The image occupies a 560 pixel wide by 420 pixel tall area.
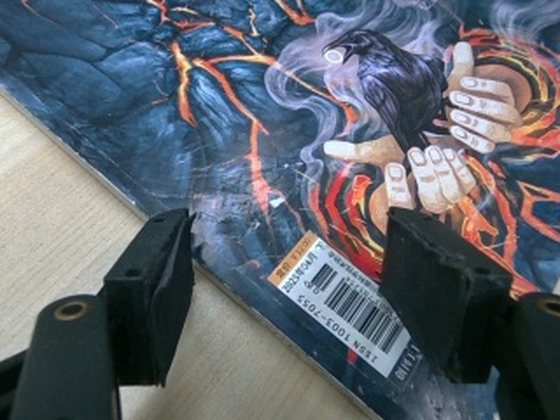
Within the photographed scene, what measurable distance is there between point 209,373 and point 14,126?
10.3 centimetres

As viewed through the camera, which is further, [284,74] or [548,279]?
[284,74]

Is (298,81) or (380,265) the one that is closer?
(380,265)

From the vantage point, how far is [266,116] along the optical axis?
0.380 ft

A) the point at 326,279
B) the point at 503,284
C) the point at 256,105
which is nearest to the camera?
the point at 503,284

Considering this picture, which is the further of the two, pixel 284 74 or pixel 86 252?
pixel 284 74

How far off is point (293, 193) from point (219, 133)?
0.028 metres

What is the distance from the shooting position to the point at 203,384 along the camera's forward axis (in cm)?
9.6

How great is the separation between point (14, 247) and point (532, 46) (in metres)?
0.204

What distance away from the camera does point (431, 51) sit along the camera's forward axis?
149 mm

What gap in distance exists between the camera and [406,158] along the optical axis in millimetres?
114

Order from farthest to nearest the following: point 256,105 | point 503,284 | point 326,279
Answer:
point 256,105 → point 326,279 → point 503,284

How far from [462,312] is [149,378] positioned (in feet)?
0.185

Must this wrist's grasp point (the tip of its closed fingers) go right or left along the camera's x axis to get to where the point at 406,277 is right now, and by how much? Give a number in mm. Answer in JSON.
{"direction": "right", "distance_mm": 24}

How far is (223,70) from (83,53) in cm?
5.3

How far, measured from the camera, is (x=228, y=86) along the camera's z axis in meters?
0.122

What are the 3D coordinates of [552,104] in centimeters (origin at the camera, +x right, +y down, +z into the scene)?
(9.9, -3.9, 14.3)

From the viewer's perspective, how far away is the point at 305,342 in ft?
0.334

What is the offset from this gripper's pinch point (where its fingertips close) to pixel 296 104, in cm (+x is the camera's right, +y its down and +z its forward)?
(0.2, -4.1, 0.6)

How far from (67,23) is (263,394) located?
0.145m

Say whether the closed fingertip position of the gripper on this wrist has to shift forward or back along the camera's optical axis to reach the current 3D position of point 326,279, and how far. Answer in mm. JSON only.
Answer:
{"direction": "back", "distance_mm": 20}

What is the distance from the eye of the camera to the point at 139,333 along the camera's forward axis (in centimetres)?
6.5

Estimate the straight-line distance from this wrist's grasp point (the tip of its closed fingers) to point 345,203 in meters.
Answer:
0.020

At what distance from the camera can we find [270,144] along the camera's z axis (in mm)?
110

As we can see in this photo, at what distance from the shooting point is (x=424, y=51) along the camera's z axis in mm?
148

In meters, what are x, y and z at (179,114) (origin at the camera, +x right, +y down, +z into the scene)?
(-0.030, -0.028, 0.112)

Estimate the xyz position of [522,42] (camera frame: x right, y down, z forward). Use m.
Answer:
(0.099, -0.069, 0.161)
